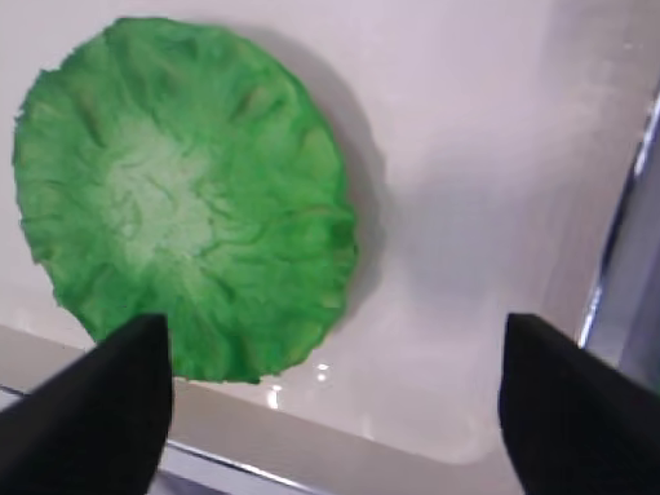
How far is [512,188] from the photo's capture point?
19.4 cm

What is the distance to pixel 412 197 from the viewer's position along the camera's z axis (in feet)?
0.667

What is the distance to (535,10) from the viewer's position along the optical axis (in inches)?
6.98

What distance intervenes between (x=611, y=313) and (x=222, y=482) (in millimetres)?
156

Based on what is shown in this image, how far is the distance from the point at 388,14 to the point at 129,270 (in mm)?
116

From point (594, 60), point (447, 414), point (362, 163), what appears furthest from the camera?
point (447, 414)

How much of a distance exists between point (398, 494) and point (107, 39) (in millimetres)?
175

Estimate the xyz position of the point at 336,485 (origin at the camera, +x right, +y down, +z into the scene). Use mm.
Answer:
(2, 82, 222)

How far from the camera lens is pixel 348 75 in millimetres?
197

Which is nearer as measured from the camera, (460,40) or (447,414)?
(460,40)

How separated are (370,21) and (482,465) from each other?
154mm

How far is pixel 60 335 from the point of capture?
0.263 meters

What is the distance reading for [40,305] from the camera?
0.262 metres

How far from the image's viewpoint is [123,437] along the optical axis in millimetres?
100

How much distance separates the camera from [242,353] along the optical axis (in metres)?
0.205

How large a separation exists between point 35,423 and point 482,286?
15.3 cm

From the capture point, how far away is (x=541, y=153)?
0.188m

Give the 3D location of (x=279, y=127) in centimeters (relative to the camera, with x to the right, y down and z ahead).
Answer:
(-1.5, -3.5, 18.1)

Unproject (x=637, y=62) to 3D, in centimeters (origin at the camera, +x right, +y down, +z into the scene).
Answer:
(8.5, -5.1, 17.4)

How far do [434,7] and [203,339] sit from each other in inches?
4.96

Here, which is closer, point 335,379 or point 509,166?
point 509,166

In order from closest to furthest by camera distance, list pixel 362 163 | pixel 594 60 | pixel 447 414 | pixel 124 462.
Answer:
1. pixel 124 462
2. pixel 594 60
3. pixel 362 163
4. pixel 447 414

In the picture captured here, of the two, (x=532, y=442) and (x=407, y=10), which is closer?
(x=532, y=442)
